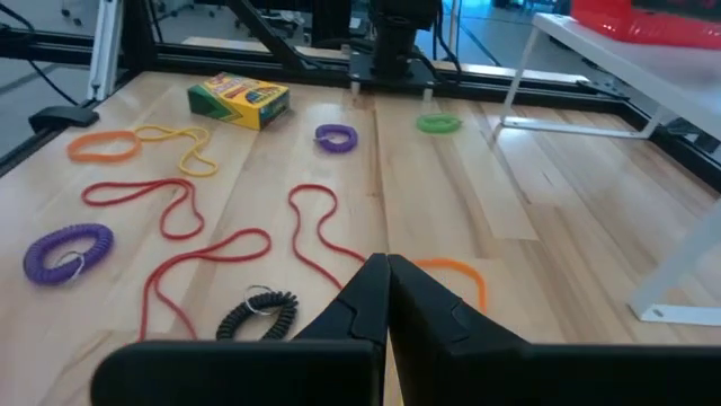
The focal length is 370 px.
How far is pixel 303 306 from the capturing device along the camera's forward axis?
9.46 inches

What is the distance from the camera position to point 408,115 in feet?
1.61

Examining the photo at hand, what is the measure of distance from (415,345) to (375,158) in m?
0.33

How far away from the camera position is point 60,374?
7.55 inches

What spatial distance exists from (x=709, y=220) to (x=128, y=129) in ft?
1.63

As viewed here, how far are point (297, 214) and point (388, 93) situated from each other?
0.31 metres

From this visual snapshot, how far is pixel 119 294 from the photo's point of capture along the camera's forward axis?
0.766 ft

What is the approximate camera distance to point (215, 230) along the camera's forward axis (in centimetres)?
28.7

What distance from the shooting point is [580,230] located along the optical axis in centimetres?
33.2

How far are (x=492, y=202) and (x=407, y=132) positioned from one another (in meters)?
0.15

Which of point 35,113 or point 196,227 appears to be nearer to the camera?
point 196,227

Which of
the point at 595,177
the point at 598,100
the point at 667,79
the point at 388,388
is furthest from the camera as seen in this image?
the point at 598,100

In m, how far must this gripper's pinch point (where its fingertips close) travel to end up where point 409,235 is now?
0.20

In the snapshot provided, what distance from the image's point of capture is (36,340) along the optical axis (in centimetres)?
20.5

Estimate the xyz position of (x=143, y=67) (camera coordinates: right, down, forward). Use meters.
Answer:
(-0.307, -0.200, 0.520)

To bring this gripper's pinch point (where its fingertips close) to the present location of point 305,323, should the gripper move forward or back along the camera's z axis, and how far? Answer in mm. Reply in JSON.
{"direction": "forward", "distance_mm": 122}

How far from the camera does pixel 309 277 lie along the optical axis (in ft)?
0.85

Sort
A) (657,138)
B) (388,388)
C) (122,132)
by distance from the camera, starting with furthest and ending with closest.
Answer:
(657,138) → (122,132) → (388,388)

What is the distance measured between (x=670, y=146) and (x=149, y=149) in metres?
0.64

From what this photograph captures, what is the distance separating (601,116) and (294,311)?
0.57m

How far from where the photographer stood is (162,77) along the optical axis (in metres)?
0.51

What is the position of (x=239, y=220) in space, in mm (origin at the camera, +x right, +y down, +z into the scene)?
(-96, 12, 298)

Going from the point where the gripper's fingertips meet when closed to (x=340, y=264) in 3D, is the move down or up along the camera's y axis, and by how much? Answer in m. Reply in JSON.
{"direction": "down", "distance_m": 0.025}

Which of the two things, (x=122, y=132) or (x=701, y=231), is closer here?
(x=701, y=231)

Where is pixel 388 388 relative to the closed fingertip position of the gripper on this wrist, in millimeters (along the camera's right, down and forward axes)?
(7, 83, 94)

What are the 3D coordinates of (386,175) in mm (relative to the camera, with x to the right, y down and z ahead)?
(30, -31, 372)

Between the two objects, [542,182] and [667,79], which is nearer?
[667,79]
